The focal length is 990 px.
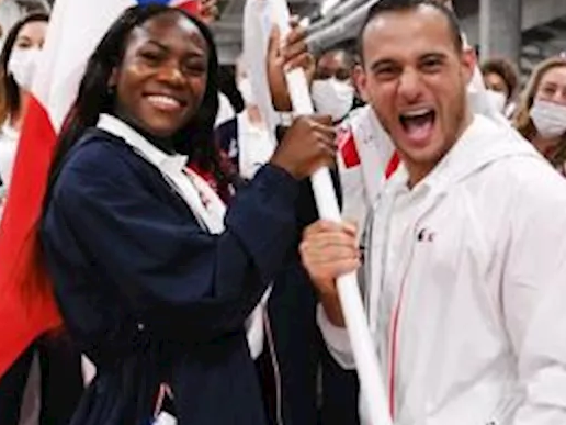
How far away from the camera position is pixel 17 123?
341 cm

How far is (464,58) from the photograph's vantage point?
1816mm

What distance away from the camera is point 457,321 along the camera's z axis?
5.10 ft

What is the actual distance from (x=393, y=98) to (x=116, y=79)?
0.58 m

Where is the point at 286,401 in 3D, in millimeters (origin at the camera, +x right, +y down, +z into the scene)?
(14, 598, 3198)

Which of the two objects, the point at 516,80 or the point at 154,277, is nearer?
the point at 154,277

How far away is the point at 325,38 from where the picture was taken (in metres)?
21.1

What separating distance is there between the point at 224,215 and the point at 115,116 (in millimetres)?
314

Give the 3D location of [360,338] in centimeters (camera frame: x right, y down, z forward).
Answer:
(12, 20, 158)

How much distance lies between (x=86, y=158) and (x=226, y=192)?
1.62 feet

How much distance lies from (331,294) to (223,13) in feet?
63.5

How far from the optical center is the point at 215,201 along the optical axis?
1.93m

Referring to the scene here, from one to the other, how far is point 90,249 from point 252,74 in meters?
1.26

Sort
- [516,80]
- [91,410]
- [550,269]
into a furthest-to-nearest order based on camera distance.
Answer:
[516,80] > [91,410] > [550,269]

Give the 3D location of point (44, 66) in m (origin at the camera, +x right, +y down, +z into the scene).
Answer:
(-0.48, -0.29, 2.00)

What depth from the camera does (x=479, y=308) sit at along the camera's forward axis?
1544 millimetres

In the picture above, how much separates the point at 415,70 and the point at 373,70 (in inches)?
3.3

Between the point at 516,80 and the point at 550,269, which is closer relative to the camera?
the point at 550,269

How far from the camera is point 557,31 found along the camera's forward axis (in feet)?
45.4

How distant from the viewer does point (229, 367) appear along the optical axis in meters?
1.74

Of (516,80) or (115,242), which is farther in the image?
(516,80)

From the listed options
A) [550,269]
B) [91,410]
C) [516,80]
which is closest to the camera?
[550,269]

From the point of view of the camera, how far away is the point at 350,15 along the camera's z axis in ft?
58.2
